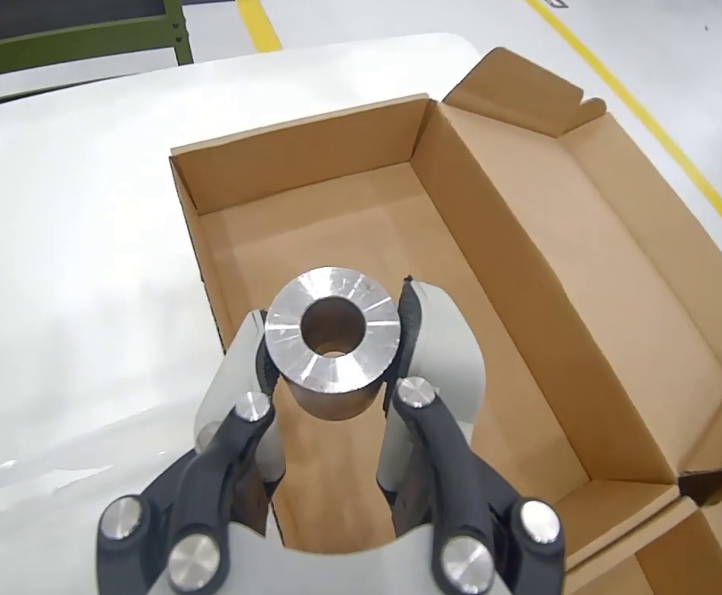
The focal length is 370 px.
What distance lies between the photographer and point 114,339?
0.26 metres

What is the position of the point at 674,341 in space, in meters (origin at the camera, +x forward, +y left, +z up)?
(0.291, -0.255, -0.035)

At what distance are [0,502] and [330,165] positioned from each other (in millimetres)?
334

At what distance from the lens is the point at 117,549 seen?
5.9 cm

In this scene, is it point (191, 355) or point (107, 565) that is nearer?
point (107, 565)

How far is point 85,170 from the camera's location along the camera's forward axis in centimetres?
31.4

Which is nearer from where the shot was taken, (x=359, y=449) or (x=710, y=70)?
(x=359, y=449)

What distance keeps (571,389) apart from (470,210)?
0.15 metres

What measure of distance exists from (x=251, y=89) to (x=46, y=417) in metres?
0.34

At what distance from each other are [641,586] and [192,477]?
31.3 centimetres

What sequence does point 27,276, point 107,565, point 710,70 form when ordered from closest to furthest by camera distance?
point 107,565 < point 27,276 < point 710,70

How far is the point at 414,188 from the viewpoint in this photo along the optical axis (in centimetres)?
34.1

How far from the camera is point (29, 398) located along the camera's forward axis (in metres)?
0.23

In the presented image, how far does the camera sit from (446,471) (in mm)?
71

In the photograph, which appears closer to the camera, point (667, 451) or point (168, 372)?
point (667, 451)

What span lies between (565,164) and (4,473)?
1.734ft

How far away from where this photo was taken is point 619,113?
56.21 inches

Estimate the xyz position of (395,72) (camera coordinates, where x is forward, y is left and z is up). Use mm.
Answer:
(411, -37, 251)

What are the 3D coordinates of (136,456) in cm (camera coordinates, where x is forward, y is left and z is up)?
(22.6, 14.7, -10.4)

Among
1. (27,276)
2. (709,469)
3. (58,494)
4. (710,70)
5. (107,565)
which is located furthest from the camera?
(710,70)

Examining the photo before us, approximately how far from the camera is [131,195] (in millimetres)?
309

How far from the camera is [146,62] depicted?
1.21 metres

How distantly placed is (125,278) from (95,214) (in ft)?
0.23
